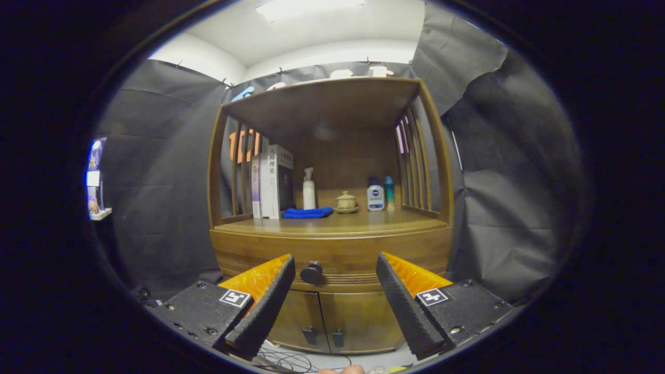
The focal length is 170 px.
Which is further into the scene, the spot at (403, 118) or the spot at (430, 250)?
spot at (403, 118)

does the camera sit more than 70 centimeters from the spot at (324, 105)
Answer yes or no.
No.

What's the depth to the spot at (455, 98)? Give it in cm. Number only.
51.4

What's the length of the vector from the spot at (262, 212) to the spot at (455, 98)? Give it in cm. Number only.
99.4

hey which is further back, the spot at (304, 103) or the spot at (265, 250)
spot at (304, 103)

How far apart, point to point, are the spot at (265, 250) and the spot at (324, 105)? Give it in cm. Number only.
45.5

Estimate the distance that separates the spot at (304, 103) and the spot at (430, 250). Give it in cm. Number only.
51.7

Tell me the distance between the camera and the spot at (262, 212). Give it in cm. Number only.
50.6

